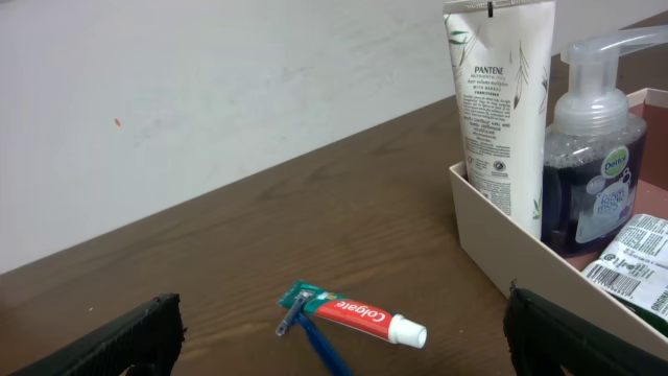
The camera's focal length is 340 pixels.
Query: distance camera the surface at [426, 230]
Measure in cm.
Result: Around 36.3 centimeters.
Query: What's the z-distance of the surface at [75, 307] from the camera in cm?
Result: Roughly 43.8 centimeters from the viewpoint.
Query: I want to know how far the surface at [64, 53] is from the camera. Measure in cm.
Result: 48.4 centimeters or so.
